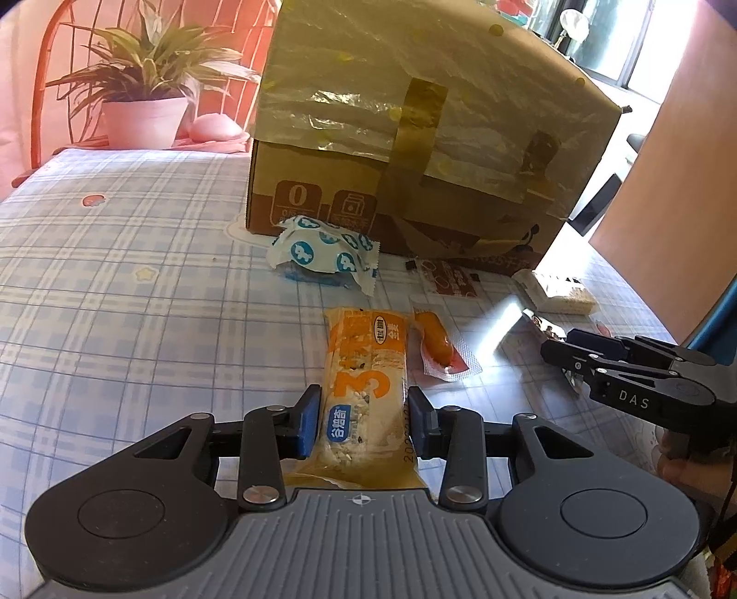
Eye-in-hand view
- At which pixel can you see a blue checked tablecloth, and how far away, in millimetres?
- [115, 295], 183 millimetres
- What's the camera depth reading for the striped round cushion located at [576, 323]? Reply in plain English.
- No striped round cushion in view, so I can't say.
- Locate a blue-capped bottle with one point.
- I can't see the blue-capped bottle here.
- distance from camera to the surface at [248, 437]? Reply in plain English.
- It's about 81 millimetres away.
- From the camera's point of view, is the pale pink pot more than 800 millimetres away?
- no
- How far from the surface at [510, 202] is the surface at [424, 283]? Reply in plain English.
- 103 millimetres or so.
